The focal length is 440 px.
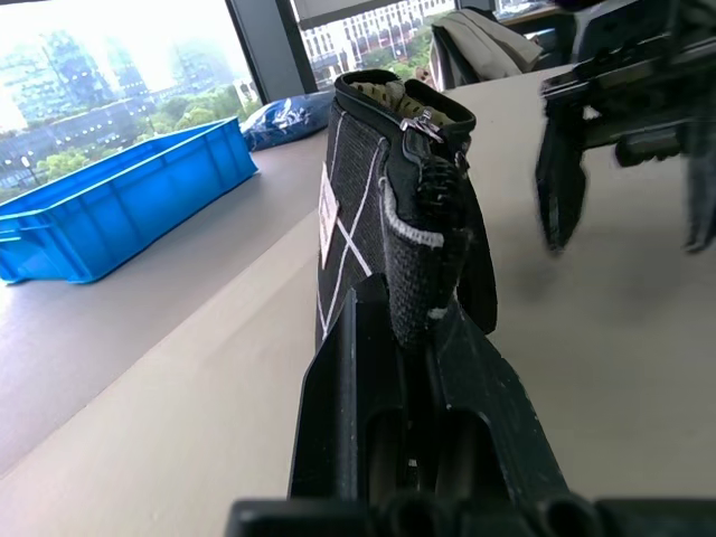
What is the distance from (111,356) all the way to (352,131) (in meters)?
0.229

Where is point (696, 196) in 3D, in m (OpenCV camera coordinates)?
(0.131, -0.029, 0.169)

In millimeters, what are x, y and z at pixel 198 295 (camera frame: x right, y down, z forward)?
(-116, 18, 322)

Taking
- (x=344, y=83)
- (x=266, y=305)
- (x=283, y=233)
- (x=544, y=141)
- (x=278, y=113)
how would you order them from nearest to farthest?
(x=344, y=83) → (x=544, y=141) → (x=266, y=305) → (x=283, y=233) → (x=278, y=113)

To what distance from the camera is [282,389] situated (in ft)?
0.681

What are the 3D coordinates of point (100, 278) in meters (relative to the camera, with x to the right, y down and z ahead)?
(-0.248, 0.007, 0.422)

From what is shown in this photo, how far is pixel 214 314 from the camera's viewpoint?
0.289m

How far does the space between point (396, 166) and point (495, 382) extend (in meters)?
0.040

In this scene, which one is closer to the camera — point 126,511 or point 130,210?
point 126,511

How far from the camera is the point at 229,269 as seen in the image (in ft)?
1.148

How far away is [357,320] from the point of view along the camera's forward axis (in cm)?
7.2

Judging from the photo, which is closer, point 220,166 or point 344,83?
point 344,83

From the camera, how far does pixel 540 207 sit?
0.207m

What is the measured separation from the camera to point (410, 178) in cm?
7.3

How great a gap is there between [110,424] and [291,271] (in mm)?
143

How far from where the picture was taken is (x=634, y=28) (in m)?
0.179

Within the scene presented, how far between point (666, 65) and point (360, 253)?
14.4 centimetres

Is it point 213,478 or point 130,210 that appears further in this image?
point 130,210

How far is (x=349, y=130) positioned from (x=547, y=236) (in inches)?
4.41

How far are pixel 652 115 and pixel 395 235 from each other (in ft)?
0.584

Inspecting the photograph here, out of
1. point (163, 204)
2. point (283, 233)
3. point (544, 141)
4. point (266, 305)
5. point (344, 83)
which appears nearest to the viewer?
point (344, 83)

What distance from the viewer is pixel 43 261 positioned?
17.60 inches

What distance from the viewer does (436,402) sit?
0.061 m
